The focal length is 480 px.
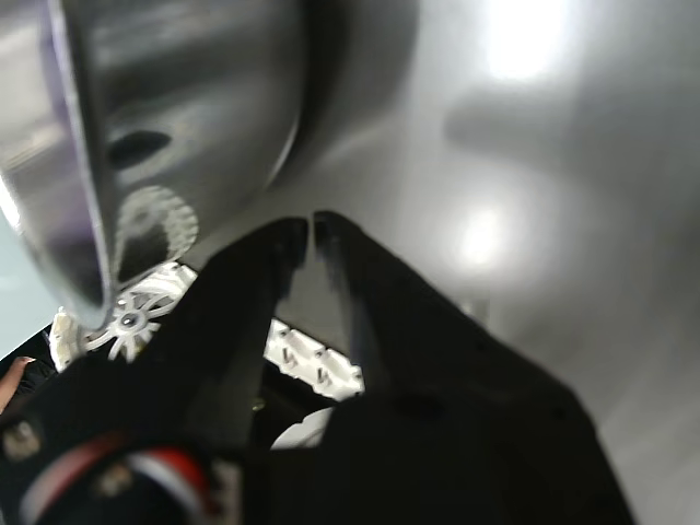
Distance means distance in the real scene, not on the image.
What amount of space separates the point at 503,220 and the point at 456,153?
0.028 metres

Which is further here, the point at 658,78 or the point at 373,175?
the point at 373,175

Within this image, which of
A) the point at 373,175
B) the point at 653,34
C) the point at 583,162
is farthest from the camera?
the point at 373,175

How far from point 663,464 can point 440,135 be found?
0.175 m

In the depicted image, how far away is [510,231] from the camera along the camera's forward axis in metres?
0.156

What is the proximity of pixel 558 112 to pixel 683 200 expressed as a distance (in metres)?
0.048

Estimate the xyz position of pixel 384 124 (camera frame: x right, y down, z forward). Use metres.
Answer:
(0.017, -0.052, 0.166)

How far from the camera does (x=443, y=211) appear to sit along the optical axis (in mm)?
170

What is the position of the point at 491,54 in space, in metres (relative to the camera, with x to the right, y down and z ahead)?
(0.047, -0.065, 0.126)

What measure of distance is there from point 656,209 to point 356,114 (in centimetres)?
11.4

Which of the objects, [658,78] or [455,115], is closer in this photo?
[658,78]

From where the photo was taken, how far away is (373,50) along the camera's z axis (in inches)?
5.97

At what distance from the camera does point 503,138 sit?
139 millimetres

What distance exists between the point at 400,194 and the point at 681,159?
4.25 inches

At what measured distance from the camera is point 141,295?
0.303 meters

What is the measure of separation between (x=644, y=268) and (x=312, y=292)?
0.533 ft

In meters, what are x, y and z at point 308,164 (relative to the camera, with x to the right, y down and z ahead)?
(-0.013, -0.043, 0.200)

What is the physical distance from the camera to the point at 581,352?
0.521 feet

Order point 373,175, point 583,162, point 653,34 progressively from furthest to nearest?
point 373,175, point 583,162, point 653,34

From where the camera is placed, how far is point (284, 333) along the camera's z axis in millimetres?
263

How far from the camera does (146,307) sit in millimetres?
291

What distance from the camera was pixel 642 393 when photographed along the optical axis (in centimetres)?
14.6
